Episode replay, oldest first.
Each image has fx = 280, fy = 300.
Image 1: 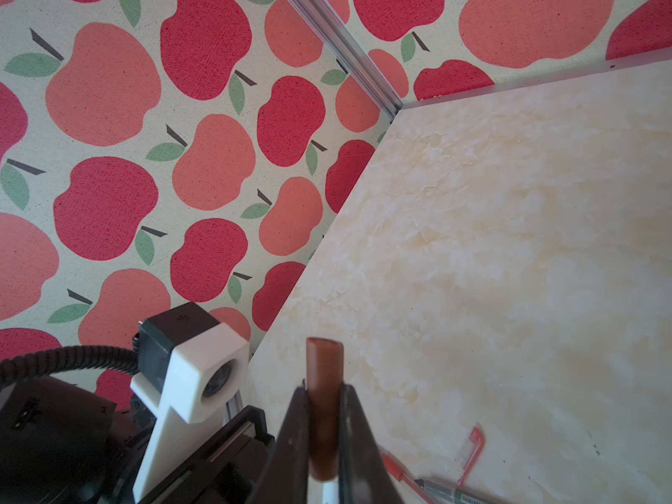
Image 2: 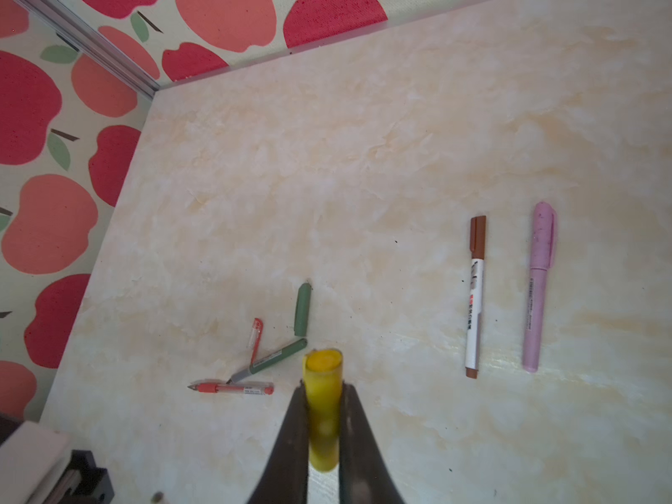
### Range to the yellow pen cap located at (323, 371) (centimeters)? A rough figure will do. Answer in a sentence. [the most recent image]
Its depth is about 8 centimetres.

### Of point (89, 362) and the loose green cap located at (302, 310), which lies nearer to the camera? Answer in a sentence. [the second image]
The loose green cap located at (302, 310) is closer.

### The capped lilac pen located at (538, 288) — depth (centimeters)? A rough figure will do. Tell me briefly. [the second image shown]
Somewhere near 25 centimetres.

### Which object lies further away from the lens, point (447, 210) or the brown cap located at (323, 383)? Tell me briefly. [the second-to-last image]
Farther: point (447, 210)

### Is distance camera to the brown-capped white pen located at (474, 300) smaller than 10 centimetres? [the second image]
no

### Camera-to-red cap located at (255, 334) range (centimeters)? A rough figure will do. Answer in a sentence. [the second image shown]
That's 36 centimetres.

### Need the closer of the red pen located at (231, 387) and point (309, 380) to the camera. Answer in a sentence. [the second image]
That's point (309, 380).

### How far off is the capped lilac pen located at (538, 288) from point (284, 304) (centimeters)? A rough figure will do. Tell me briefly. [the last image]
Close to 26 centimetres.

